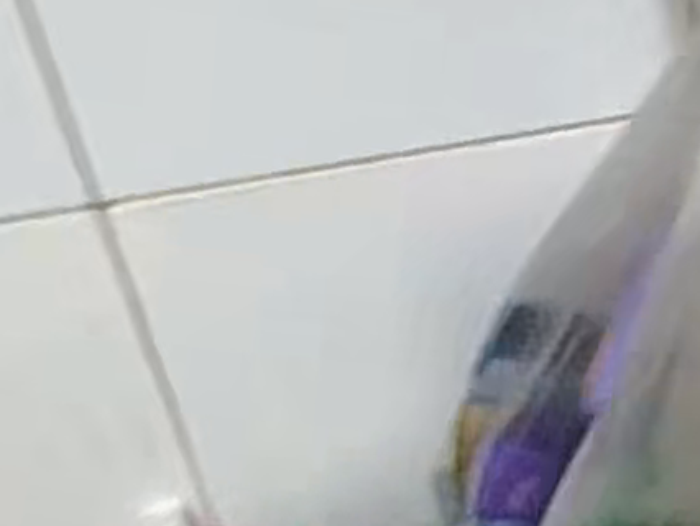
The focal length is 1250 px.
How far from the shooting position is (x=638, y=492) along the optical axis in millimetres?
451

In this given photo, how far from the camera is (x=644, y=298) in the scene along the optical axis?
452 millimetres

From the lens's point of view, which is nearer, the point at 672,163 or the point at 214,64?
the point at 672,163

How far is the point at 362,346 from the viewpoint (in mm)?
686

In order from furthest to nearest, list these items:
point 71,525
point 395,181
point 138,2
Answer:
point 71,525
point 395,181
point 138,2

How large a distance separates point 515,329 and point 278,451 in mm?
210

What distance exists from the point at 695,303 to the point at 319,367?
28.7cm

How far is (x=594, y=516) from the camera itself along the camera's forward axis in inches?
18.15

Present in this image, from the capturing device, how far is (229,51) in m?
0.526

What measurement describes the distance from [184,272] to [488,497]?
0.199 m

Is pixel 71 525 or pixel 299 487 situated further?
pixel 71 525

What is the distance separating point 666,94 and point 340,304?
27.3 centimetres

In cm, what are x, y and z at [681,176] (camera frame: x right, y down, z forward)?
(12.0, -3.1, 44.3)

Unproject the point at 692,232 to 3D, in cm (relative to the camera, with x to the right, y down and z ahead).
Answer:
(12.3, -1.1, 43.9)

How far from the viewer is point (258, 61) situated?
533 millimetres

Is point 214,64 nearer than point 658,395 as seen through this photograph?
No

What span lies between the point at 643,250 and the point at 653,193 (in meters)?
0.022

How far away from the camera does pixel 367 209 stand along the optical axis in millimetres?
658

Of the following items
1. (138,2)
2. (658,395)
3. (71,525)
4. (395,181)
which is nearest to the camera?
(658,395)

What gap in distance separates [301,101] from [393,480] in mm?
255

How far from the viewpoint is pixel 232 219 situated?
64.3 cm

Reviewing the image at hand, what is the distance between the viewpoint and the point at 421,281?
2.222 feet

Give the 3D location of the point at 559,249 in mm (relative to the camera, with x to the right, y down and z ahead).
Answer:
(86, -6, 509)
